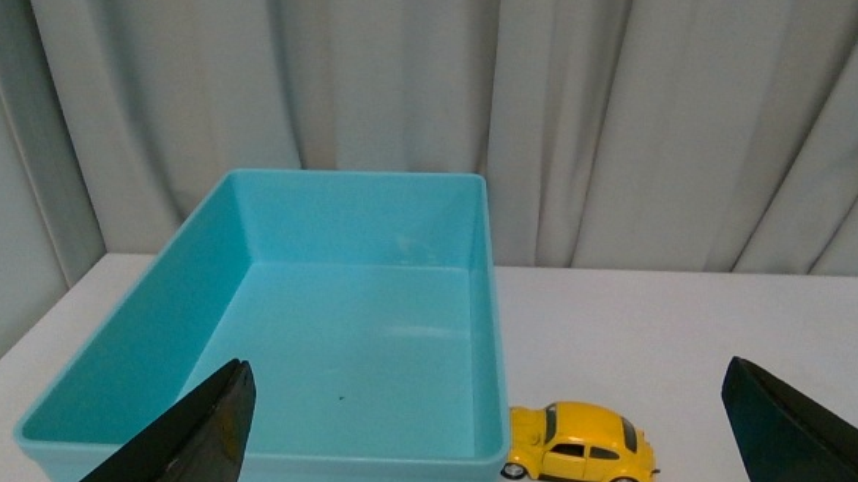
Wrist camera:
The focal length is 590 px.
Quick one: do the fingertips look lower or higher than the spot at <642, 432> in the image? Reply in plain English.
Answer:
In the image, the fingertips appear higher than the spot at <642, 432>.
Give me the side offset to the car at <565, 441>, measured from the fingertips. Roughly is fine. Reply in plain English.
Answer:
Centering the tool tip on the car at <565, 441> calls for a sideways translation of 3 in right.
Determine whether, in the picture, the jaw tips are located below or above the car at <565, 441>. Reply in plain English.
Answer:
The jaw tips appear above the car at <565, 441> in the picture.
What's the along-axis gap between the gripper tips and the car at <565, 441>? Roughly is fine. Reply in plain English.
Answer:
Measured along the approach axis, the fingertips are short of the car at <565, 441> by 7 in.
